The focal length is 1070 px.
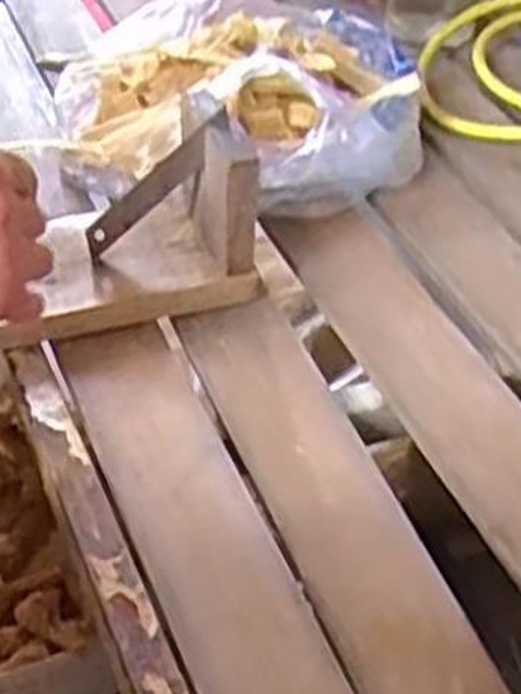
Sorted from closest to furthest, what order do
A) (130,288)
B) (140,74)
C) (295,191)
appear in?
(130,288) < (295,191) < (140,74)

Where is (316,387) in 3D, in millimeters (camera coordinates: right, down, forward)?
(28, 21, 552)

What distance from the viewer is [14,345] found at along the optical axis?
22.02 inches

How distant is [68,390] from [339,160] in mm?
226

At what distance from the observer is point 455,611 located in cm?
45.6

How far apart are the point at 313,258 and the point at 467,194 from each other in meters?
0.12

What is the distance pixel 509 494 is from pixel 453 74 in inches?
16.15

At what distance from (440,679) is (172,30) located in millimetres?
545

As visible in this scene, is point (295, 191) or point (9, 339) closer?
point (9, 339)

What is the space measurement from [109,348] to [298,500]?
142 mm

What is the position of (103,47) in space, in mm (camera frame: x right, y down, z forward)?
(-116, -215, 804)

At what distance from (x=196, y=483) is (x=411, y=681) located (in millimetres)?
135

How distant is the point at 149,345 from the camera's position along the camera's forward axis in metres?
0.58

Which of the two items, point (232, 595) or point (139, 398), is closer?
point (232, 595)

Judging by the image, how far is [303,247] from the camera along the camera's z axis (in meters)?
0.65

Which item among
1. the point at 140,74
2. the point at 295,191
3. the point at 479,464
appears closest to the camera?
the point at 479,464

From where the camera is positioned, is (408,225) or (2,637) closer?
(2,637)

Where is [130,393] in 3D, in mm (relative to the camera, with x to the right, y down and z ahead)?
(-66, 24, 544)

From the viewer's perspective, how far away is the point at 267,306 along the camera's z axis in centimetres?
59.9

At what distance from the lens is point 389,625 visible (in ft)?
1.46

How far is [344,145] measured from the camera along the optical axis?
0.66 meters

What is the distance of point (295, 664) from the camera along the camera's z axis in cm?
42.5

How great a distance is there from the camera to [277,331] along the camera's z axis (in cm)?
58.4
